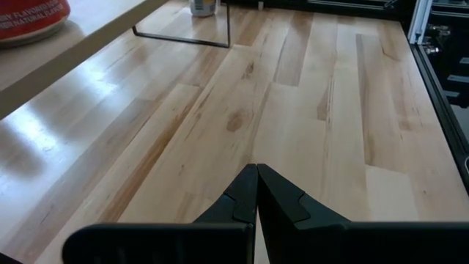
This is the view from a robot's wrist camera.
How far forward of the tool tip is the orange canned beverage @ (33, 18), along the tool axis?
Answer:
Around 5.1 centimeters
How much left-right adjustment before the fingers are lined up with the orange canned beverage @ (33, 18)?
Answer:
Left: 12.5 centimeters
